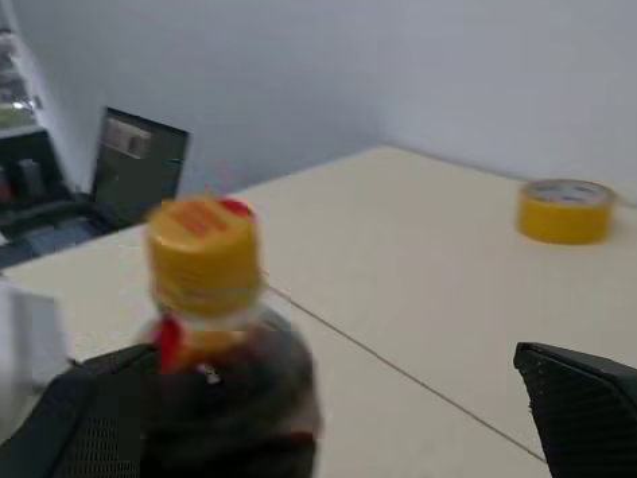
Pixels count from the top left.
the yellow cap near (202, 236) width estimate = 25 mm
